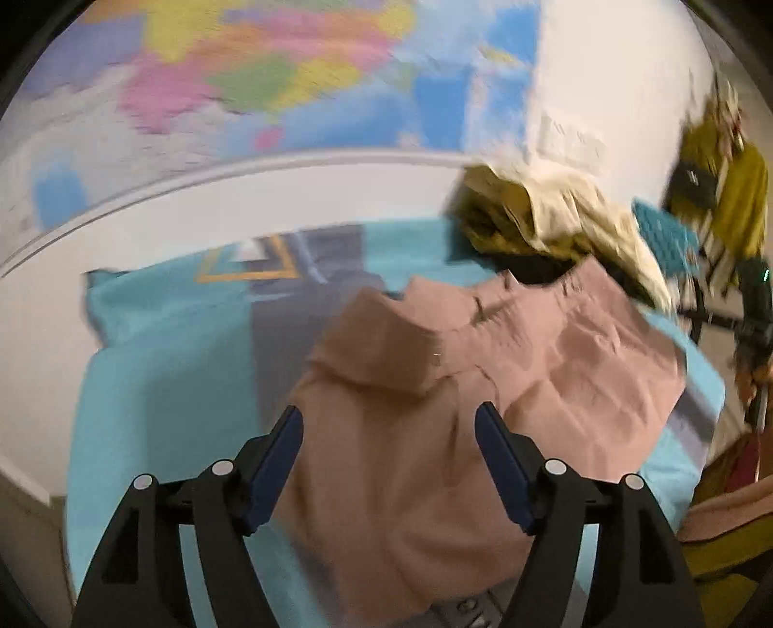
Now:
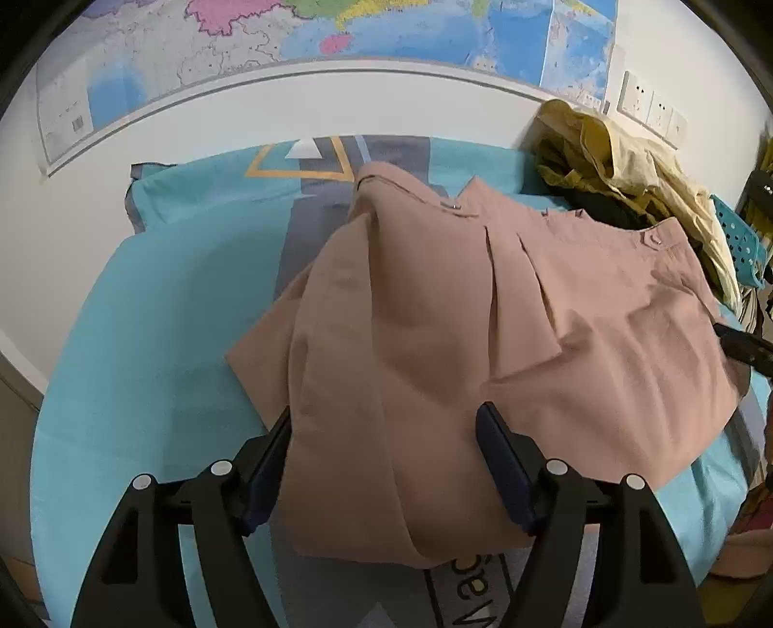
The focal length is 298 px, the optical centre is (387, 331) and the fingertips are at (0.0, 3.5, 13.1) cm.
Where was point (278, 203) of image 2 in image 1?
[234, 307]
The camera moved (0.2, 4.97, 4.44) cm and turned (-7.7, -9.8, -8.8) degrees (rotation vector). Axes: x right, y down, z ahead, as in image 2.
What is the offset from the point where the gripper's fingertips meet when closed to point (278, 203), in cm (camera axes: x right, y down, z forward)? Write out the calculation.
Match in image 1: (234, 307)
Lens distortion: too large to triangulate
Depth by eye ≈ 28.3 cm
Right of the camera ≈ -11.7 cm
Down from the camera ≈ -13.8 cm
From the fingertips = (right, down, depth) − fingertips = (-11.7, -13.8, 28.3) − (0.0, 3.5, 13.1) = (-11.7, -17.3, 15.2) cm
Between the fingers? no
